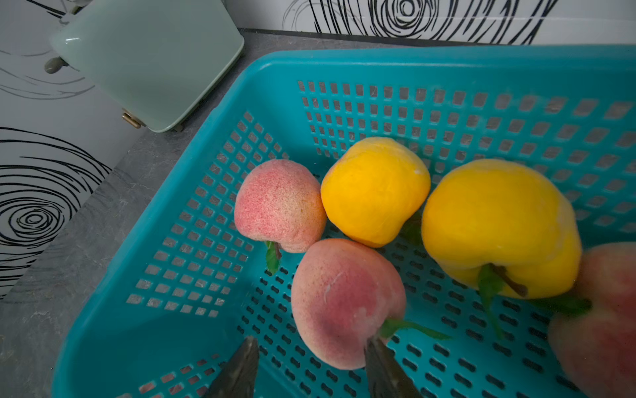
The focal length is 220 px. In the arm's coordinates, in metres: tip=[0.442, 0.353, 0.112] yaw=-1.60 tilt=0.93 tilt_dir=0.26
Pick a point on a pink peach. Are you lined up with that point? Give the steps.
Pink peach: pixel (343, 299)
Going straight down, the gripper lands at: (333, 320)
Offset right in the picture ≈ 0.007 m
Offset up in the picture ≈ 0.009 m
Picture right, in the arm's axes = (cos(yaw), sin(yaw)) = (cos(-1.60), sin(-1.60)) = (-0.029, -1.000)
Picture up, in the arm's axes = (-sin(yaw), cos(yaw)) = (1.000, -0.029)
Move = offset right × picture right + offset up × picture up = 0.007 × (-0.029, -1.000) + 0.009 × (1.000, -0.029) = (0.009, -0.007) m
Goal = tip + move = (0.442, 0.353) + (0.009, -0.007) = (0.451, 0.346) m
Length of the move = √(0.009² + (-0.007)²) = 0.011 m
Lined up (within 0.02 m)? 0.011 < 0.02, so yes
